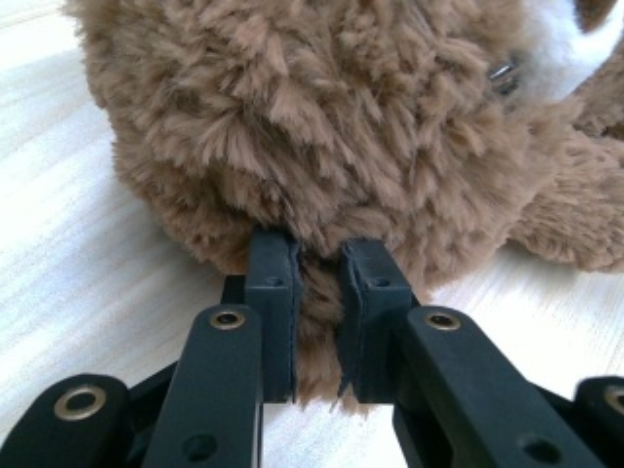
Please tell me the depth of the spot at (x=162, y=250) as seen from the camera.
5.6 inches
In three-dimensional space, how far apart are the spot at (x=277, y=43) and the spot at (x=359, y=160)?
1.1 inches
How do the spot at (x=10, y=90) and the spot at (x=359, y=160) compare, which is closer to the camera?
the spot at (x=359, y=160)
The spot at (x=478, y=428) vs the spot at (x=309, y=156): is the first one nearer the camera? True or false?
true
In this picture, how far from the camera is the spot at (x=277, y=43)?
3.2 inches
Determine whether the spot at (x=414, y=49) is positioned at a distance of less than 5 inches from the camera. True or false?
true
